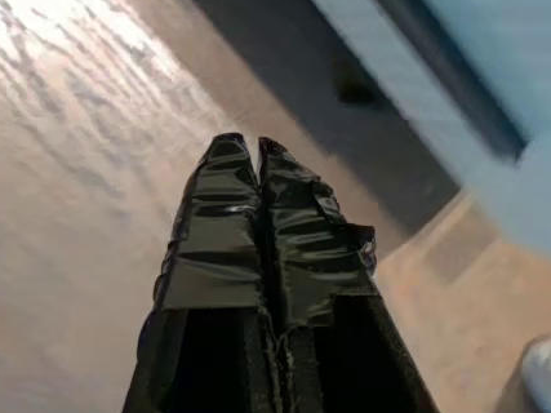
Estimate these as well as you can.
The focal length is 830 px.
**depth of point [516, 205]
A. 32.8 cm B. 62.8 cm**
B. 62.8 cm

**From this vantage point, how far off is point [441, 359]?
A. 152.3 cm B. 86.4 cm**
B. 86.4 cm

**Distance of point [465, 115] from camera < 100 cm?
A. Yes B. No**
A. Yes

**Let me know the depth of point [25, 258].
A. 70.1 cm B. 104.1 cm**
A. 70.1 cm

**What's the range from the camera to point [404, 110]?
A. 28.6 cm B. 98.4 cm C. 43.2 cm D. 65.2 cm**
D. 65.2 cm

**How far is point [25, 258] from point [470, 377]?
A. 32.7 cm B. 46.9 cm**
B. 46.9 cm

